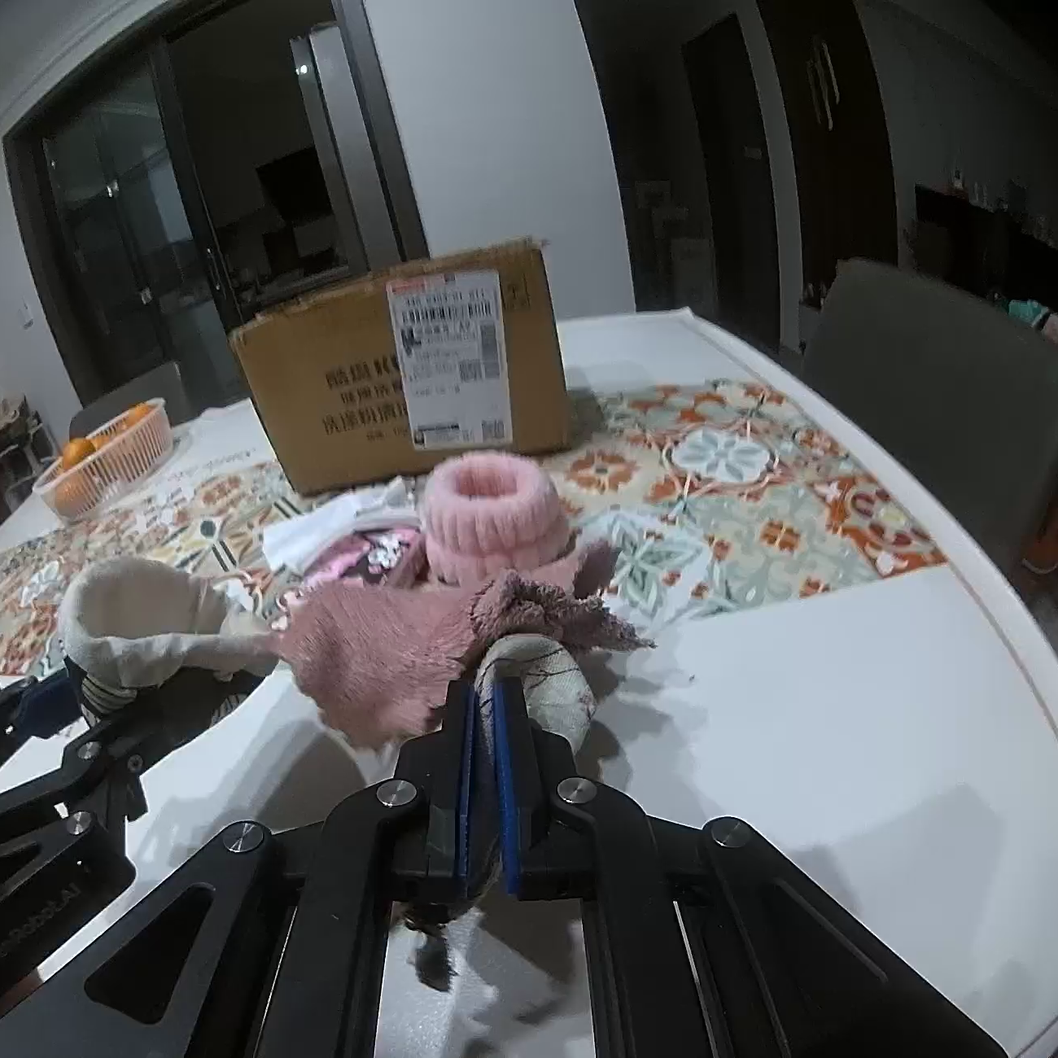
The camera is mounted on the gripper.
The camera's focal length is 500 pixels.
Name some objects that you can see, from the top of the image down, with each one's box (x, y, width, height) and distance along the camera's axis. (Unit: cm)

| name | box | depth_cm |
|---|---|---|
| cardboard box | [230, 241, 340, 252] | 32.4 |
| gray chair | [69, 361, 124, 76] | 77.8 |
| white plastic basket | [33, 398, 139, 124] | 55.3 |
| orange fruit | [60, 437, 36, 33] | 56.2 |
| white cloth | [262, 477, 158, 98] | 33.7 |
| orange fruit | [55, 478, 31, 39] | 52.1 |

